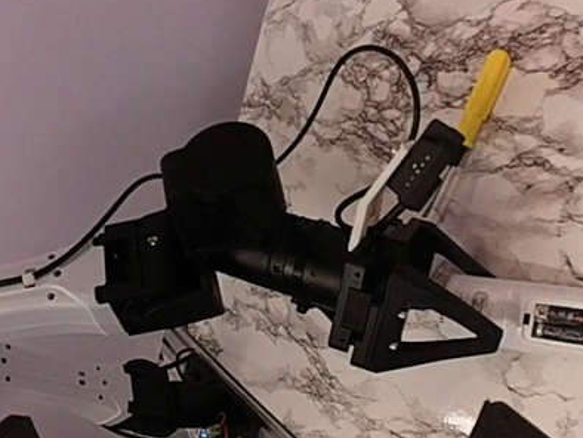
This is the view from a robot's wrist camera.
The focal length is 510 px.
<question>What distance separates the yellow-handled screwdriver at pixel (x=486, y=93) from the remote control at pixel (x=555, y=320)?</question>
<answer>About 180 millimetres apart.</answer>
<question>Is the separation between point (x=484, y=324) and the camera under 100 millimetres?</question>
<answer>no</answer>
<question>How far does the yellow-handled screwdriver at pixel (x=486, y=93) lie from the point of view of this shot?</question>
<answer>Around 370 millimetres.</answer>
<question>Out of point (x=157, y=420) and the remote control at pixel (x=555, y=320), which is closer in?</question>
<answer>The remote control at pixel (x=555, y=320) sits closer.</answer>
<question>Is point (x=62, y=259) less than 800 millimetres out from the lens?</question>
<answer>yes</answer>
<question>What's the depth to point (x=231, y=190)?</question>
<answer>It's roughly 287 millimetres from the lens.</answer>
